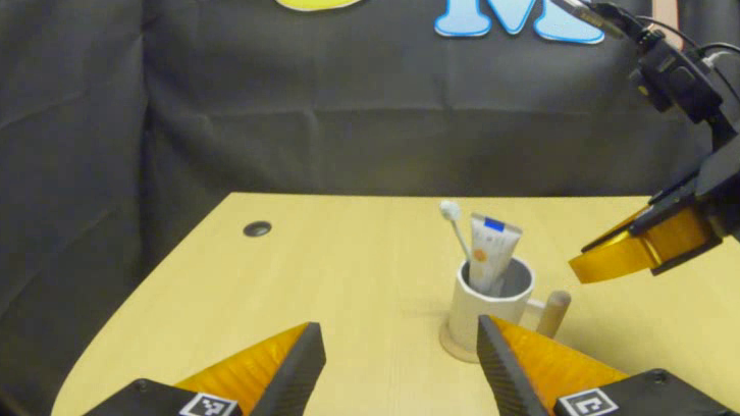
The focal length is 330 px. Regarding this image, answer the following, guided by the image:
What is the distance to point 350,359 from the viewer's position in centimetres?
34.9

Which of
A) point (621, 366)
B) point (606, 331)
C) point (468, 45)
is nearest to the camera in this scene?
point (621, 366)

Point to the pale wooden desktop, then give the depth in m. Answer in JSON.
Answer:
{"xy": [360, 271], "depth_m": 0.500}

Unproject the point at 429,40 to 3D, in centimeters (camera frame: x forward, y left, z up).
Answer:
(64.9, -13.1, 43.7)

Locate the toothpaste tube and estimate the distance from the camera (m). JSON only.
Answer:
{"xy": [492, 249], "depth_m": 0.263}

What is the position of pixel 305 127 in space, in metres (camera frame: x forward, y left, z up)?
(0.777, 0.164, 0.223)

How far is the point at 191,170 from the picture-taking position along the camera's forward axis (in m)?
0.883

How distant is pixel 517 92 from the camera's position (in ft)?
2.174

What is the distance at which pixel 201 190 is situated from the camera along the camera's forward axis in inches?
35.53

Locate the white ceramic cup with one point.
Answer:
(483, 310)

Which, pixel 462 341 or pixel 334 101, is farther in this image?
pixel 334 101

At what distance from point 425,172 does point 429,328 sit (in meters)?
0.482

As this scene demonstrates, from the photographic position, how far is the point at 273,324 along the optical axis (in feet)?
1.317

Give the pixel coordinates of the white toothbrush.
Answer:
[452,214]

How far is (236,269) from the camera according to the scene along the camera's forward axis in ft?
1.673

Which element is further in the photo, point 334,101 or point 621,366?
point 334,101

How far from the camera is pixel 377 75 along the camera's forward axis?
27.64 inches

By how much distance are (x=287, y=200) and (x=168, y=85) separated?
581mm

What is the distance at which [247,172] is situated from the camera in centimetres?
85.1

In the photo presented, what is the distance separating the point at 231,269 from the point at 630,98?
1010mm

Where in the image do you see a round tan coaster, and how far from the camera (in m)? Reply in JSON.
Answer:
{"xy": [452, 344], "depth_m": 0.356}

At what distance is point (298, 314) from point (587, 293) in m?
0.427
